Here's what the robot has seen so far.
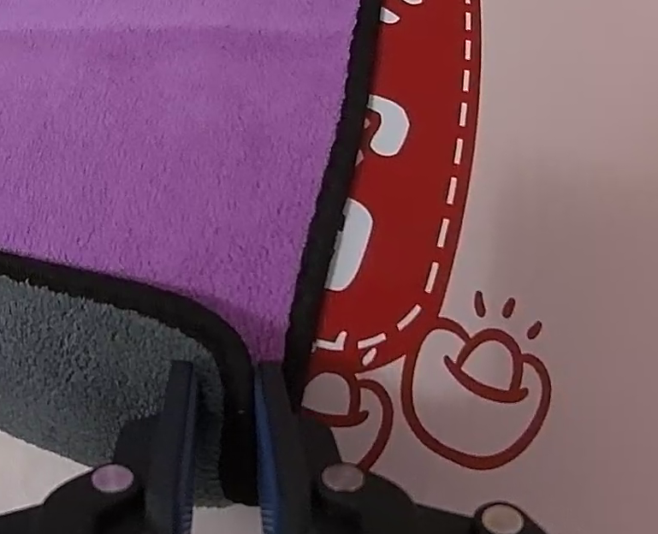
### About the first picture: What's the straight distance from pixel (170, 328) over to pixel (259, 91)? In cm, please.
around 8.1 centimeters

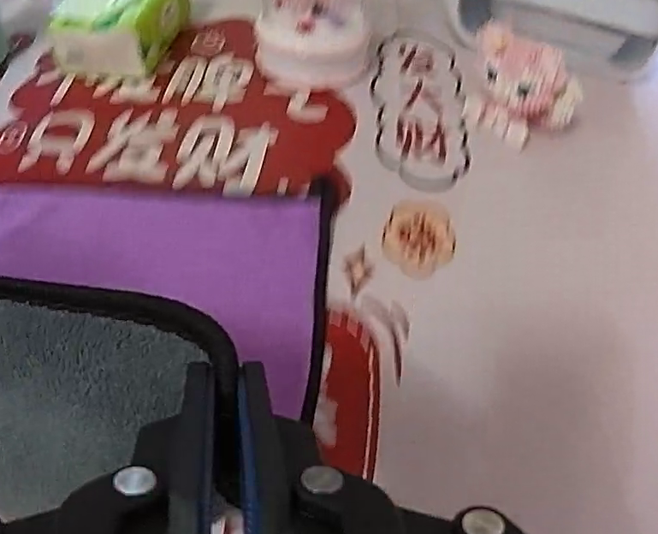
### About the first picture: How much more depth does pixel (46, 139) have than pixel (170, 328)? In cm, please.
around 2.9 centimeters

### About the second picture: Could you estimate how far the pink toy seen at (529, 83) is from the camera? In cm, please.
around 38.0 centimeters

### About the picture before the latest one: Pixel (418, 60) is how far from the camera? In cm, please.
around 16.4 centimeters

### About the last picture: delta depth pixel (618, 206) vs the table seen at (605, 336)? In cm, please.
around 6.9 centimeters

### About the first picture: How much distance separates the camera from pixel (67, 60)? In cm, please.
around 16.5 centimeters

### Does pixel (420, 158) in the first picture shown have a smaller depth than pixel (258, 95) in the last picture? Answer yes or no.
yes

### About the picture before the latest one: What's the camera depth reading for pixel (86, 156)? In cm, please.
around 15.4 centimeters

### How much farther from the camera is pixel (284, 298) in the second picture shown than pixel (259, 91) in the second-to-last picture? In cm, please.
15.5 centimeters

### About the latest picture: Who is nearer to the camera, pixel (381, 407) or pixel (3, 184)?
pixel (381, 407)

